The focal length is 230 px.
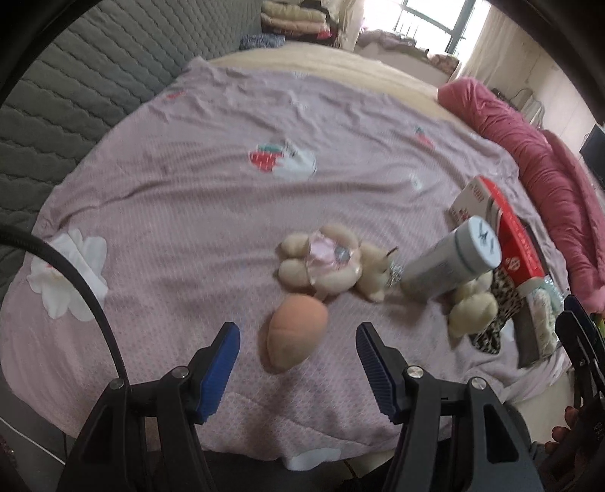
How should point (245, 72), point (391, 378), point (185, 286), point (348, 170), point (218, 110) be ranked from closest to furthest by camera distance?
point (391, 378) → point (185, 286) → point (348, 170) → point (218, 110) → point (245, 72)

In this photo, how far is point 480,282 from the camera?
0.625 ft

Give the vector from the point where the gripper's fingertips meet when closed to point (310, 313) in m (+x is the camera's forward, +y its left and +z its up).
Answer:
(0.024, -0.007, 0.001)

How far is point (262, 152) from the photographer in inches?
11.02

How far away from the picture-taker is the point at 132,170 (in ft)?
0.73

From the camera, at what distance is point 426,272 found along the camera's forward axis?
19.5cm

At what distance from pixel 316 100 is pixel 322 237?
399 millimetres

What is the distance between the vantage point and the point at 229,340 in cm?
10.0

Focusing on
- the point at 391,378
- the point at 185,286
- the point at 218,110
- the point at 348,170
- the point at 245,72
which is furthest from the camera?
the point at 245,72

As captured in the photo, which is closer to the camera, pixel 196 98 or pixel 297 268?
pixel 297 268

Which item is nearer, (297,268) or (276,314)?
(276,314)

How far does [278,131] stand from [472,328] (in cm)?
36.4

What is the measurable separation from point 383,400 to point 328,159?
12.05 inches

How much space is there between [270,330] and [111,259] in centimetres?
16.1

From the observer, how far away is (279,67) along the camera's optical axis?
1.807 ft

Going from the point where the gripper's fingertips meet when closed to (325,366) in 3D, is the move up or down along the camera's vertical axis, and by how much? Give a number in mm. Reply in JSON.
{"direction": "down", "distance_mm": 45}

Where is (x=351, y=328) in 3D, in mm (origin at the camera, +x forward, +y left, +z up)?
(187, -44, -54)

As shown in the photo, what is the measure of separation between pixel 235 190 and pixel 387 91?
79.4 centimetres

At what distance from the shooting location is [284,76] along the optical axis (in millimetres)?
452

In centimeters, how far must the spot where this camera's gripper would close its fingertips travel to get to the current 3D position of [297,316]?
2.0

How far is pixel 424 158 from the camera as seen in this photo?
1.259ft

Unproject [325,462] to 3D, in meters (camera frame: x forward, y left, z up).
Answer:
(0.149, -0.023, -0.176)

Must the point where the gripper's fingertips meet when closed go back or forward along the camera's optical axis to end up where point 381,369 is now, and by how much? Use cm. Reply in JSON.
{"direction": "back", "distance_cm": 5.0}

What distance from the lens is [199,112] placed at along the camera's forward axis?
313mm

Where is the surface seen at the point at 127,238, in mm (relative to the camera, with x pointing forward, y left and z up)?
(178, 167, 25)

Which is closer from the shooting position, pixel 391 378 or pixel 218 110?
pixel 391 378

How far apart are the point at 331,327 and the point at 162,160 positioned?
0.28m
